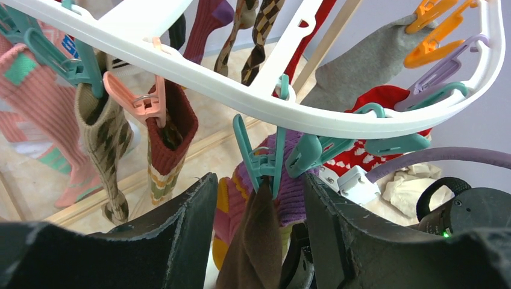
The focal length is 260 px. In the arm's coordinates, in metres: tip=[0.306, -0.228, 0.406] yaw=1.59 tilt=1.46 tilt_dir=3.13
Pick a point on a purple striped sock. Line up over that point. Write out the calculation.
Purple striped sock: pixel (292, 192)
Where the gripper would land: (195, 271)
Gap right in the image ≈ 0.031 m
Gap up in the image ≈ 0.004 m
Image right, in the arm's axes = (cos(yaw), sin(yaw)) = (cos(1.59), sin(1.59)) = (-0.019, 1.000)
Image up, in the arm's axes = (-sin(yaw), cos(yaw)) = (-1.000, -0.019)
Move = gap right × image right + gap up × image up = 0.031 × (-0.019, 1.000) + 0.004 × (-1.000, -0.019) = (-0.005, 0.031) m
Goal = tip + move = (0.306, -0.228) + (-0.005, 0.031) = (0.301, -0.197) m
Length of the move = √((-0.005)² + 0.031²) = 0.031 m
Lined up before moving (within 0.02 m)? 0.031 ≥ 0.02, so no
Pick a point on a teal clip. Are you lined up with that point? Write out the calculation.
Teal clip: pixel (263, 165)
Where the gripper would land: (195, 271)
Gap right in the image ≈ 0.007 m
Gap up in the image ≈ 0.018 m
Image right, in the arm's axes = (cos(yaw), sin(yaw)) = (cos(1.59), sin(1.59)) = (-0.019, 1.000)
Image up, in the arm's axes = (-sin(yaw), cos(yaw)) = (-1.000, -0.019)
Move = gap right × image right + gap up × image up = 0.007 × (-0.019, 1.000) + 0.018 × (-1.000, -0.019) = (-0.018, 0.007) m
Goal = tip + move = (0.306, -0.228) + (-0.018, 0.007) = (0.288, -0.221) m
Length of the move = √((-0.018)² + 0.007²) = 0.019 m
Lined up (within 0.02 m)? 0.019 < 0.02, so yes
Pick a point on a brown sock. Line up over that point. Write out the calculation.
Brown sock: pixel (256, 241)
Where the gripper would land: (195, 271)
Gap right in the image ≈ 0.011 m
Gap up in the image ≈ -0.024 m, ignoring height (the point only appears above the landing spot because of the viewpoint)
Image right, in the arm's axes = (cos(yaw), sin(yaw)) = (cos(1.59), sin(1.59)) = (-0.019, 1.000)
Image up, in the arm's axes = (-sin(yaw), cos(yaw)) = (-1.000, -0.019)
Move = gap right × image right + gap up × image up = 0.011 × (-0.019, 1.000) + (-0.024) × (-1.000, -0.019) = (0.024, 0.011) m
Goal = tip + move = (0.306, -0.228) + (0.024, 0.011) = (0.330, -0.217) m
Length of the move = √(0.024² + 0.011²) = 0.026 m
Lined up before moving (within 0.02 m)? 0.026 ≥ 0.02, so no
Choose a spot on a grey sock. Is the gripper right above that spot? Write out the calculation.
Grey sock: pixel (361, 66)
Where the gripper would land: (195, 271)
Gap right in the image ≈ 0.154 m
Gap up in the image ≈ 0.208 m
Image right, in the arm's axes = (cos(yaw), sin(yaw)) = (cos(1.59), sin(1.59)) = (-0.019, 1.000)
Image up, in the arm's axes = (-sin(yaw), cos(yaw)) = (-1.000, -0.019)
Move = gap right × image right + gap up × image up = 0.154 × (-0.019, 1.000) + 0.208 × (-1.000, -0.019) = (-0.211, 0.150) m
Goal = tip + move = (0.306, -0.228) + (-0.211, 0.150) = (0.095, -0.078) m
Length of the move = √((-0.211)² + 0.150²) = 0.259 m
Lined up (within 0.02 m)? 0.259 ≥ 0.02, so no
